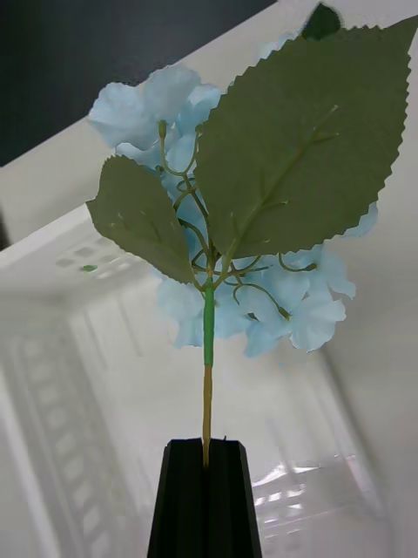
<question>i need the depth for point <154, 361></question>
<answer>15 inches</answer>
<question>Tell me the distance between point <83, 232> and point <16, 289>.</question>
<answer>4 inches</answer>
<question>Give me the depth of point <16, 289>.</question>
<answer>13 inches</answer>
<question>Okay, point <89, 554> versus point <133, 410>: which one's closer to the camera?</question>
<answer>point <89, 554></answer>
